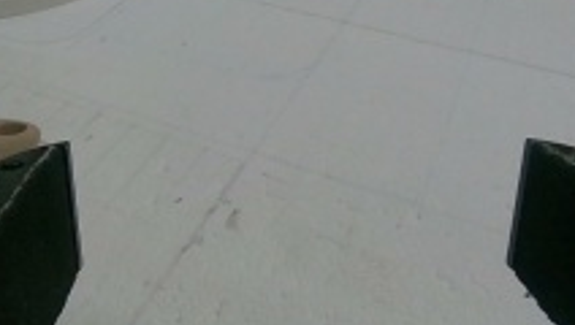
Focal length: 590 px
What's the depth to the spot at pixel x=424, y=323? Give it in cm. 20.7 centimeters
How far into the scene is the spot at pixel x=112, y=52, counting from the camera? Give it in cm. 31.6 centimeters
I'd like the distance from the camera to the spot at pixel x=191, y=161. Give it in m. 0.258 meters
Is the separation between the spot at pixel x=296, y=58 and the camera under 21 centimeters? no
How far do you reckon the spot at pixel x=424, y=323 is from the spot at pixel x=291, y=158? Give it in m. 0.091 meters
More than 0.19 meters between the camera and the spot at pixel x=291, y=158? yes
